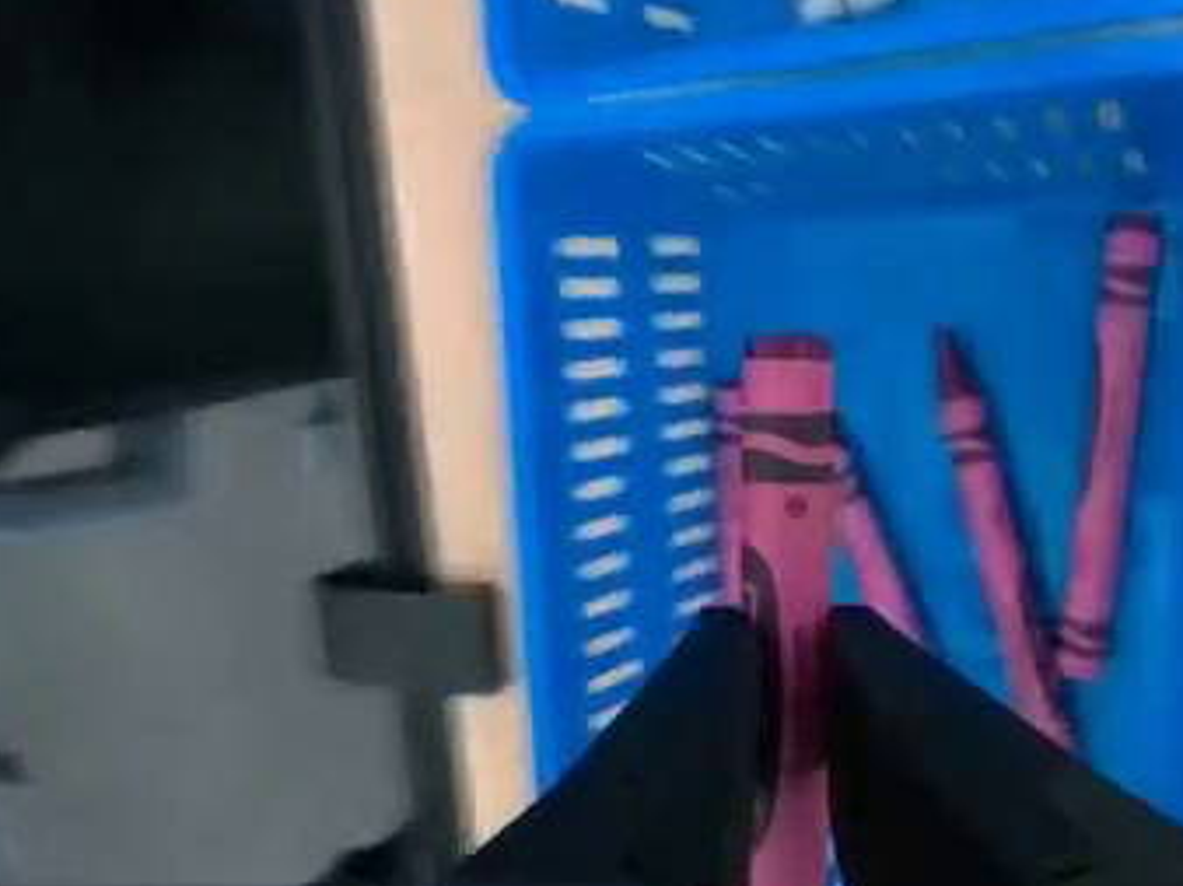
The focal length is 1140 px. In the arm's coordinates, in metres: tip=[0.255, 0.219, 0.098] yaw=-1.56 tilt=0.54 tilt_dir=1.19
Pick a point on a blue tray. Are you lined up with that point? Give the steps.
Blue tray: pixel (866, 208)
Where the gripper would land: (1043, 476)
Error right in the image ≈ -0.033 m
Error up in the image ≈ 0.046 m
Image right, in the arm's axes = (cos(yaw), sin(yaw)) = (cos(-1.56), sin(-1.56)) = (0.011, -1.000)
Image up, in the arm's axes = (-sin(yaw), cos(yaw)) = (1.000, 0.011)
Move = error right * image right + error up * image up = -0.033 * (0.011, -1.000) + 0.046 * (1.000, 0.011) = (0.046, 0.034) m
Goal = tip + move = (0.255, 0.219) + (0.046, 0.034) = (0.301, 0.253) m
Length of the move = sqrt(0.046^2 + 0.034^2) = 0.057 m
Lined up (within 0.02 m)? 0.057 >= 0.02, so no
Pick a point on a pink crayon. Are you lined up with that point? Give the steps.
Pink crayon: pixel (789, 446)
Where the gripper would land: (1043, 476)
Error right in the image ≈ 0.002 m
Error up in the image ≈ 0.021 m
Image right, in the arm's axes = (cos(yaw), sin(yaw)) = (cos(-1.56), sin(-1.56)) = (0.011, -1.000)
Image up, in the arm's axes = (-sin(yaw), cos(yaw)) = (1.000, 0.011)
Move = error right * image right + error up * image up = 0.002 * (0.011, -1.000) + 0.021 * (1.000, 0.011) = (0.021, -0.002) m
Goal = tip + move = (0.255, 0.219) + (0.021, -0.002) = (0.276, 0.217) m
Length of the move = sqrt(0.021^2 + (-0.002)^2) = 0.021 m
Lined up (within 0.02 m)? 0.021 >= 0.02, so no
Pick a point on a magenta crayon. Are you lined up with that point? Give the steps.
Magenta crayon: pixel (1132, 232)
Where the gripper would land: (1043, 476)
Error right in the image ≈ 0.013 m
Error up in the image ≈ 0.042 m
Image right, in the arm's axes = (cos(yaw), sin(yaw)) = (cos(-1.56), sin(-1.56)) = (0.011, -1.000)
Image up, in the arm's axes = (-sin(yaw), cos(yaw)) = (1.000, 0.011)
Move = error right * image right + error up * image up = 0.013 * (0.011, -1.000) + 0.042 * (1.000, 0.011) = (0.042, -0.013) m
Goal = tip + move = (0.255, 0.219) + (0.042, -0.013) = (0.297, 0.206) m
Length of the move = sqrt(0.042^2 + (-0.013)^2) = 0.044 m
Lined up (within 0.02 m)? 0.044 >= 0.02, so no
